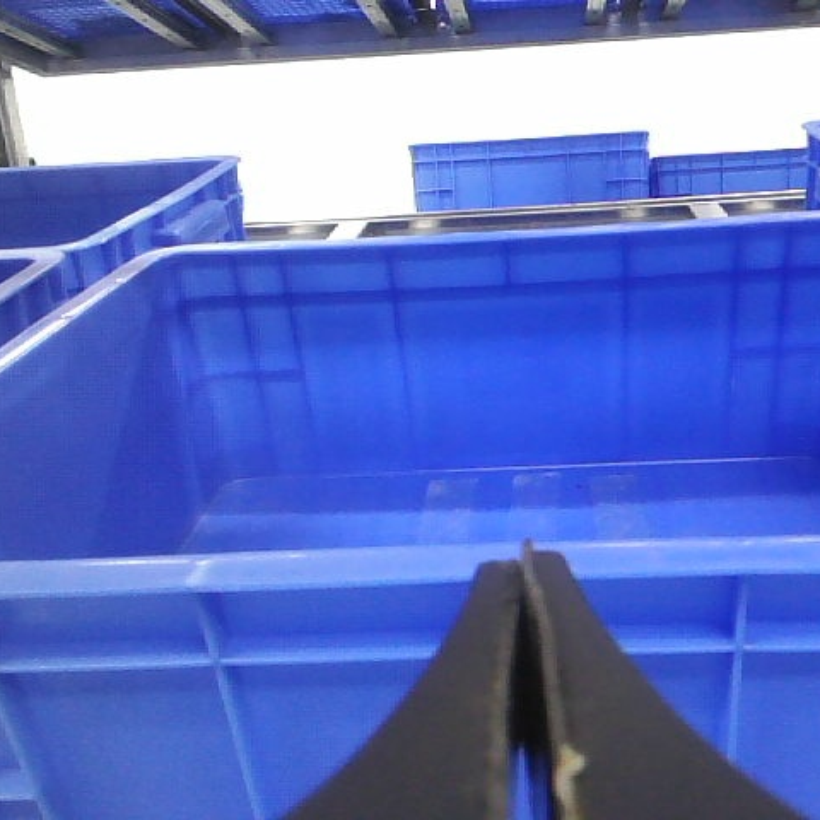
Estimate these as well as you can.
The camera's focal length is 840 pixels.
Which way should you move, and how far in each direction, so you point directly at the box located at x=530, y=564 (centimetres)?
right: 0.0 centimetres, up: 1.1 centimetres
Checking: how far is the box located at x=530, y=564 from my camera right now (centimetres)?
10.9 centimetres
